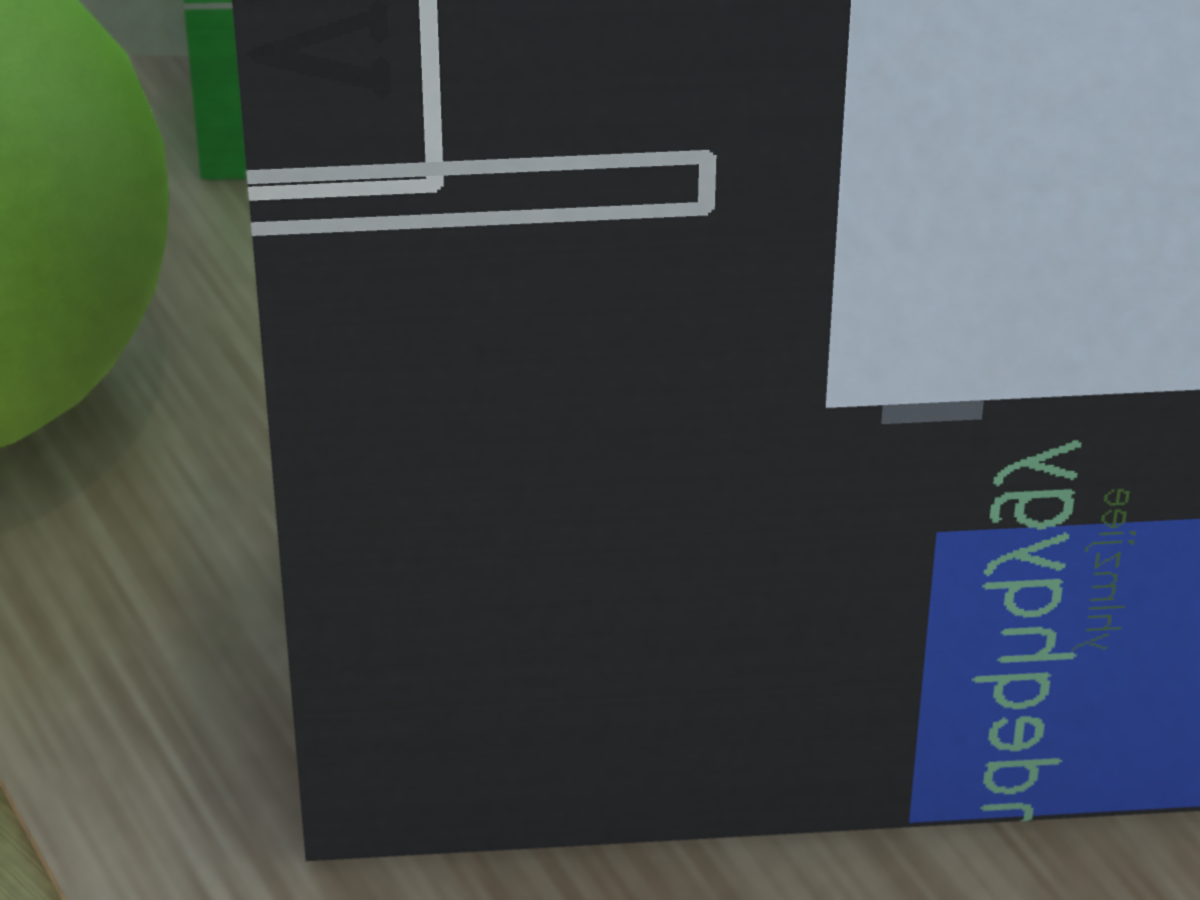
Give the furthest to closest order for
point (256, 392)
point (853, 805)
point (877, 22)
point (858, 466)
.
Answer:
point (256, 392)
point (853, 805)
point (858, 466)
point (877, 22)

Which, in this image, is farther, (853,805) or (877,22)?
(853,805)

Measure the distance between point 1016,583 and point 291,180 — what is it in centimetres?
10.9

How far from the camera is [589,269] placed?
37.3 centimetres

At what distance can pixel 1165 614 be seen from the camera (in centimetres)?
41.7

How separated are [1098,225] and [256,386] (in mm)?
174

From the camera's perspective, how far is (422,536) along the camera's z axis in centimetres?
39.8

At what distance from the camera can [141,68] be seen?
572 millimetres

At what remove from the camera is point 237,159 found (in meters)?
0.55

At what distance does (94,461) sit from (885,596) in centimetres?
14.1

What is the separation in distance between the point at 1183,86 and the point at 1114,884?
12.0 cm

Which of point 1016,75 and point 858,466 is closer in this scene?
point 1016,75

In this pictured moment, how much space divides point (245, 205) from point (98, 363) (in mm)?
74

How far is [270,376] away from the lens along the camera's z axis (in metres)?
0.38

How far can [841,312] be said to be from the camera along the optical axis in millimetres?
380

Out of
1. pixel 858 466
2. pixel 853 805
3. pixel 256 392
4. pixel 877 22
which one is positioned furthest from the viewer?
pixel 256 392

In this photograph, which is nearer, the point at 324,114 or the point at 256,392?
the point at 324,114

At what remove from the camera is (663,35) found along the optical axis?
35.3 cm

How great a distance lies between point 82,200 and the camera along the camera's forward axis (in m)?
0.46

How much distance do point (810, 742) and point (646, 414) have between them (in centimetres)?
6.2

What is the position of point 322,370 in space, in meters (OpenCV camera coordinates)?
(-0.032, -0.009, 0.380)

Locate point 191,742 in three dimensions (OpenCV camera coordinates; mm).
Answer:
(-56, 40, 452)

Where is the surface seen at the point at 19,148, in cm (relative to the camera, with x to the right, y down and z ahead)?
(-7.9, -4.1, 45.2)
